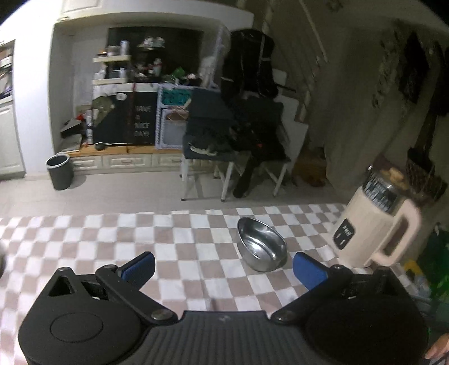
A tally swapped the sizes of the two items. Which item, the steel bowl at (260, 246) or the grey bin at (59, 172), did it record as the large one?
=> the steel bowl
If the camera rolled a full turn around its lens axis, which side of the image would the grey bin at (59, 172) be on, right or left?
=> left
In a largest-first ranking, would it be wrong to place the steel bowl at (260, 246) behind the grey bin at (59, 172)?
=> no
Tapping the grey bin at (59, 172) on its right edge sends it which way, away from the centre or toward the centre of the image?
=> away from the centre
